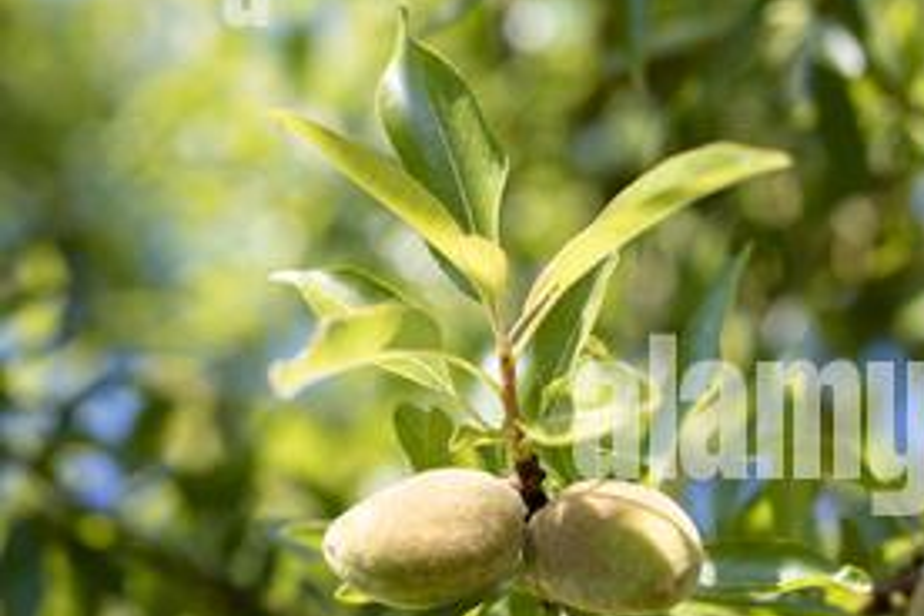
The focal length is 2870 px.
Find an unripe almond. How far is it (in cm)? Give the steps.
Position in the image: (430, 537)
Opposite edges: (326, 560), (523, 517)
Apparent span = √((523 - 326)² + (560 - 517)²) = 202 px
True span ≈ 3.7 cm
Depth = focal length × true span / apparent span = 2870 × 3.7 / 202 = 52.6 cm
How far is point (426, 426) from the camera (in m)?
0.556
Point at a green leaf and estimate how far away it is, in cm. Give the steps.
Position in the image: (641, 219)
Opposite edges: (513, 326), (778, 152)
Apparent span = √((778 - 513)² + (326 - 152)²) = 317 px
True span ≈ 5.8 cm
Depth = focal length × true span / apparent span = 2870 × 5.8 / 317 = 52.5 cm
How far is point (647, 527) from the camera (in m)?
0.530
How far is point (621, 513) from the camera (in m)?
0.530
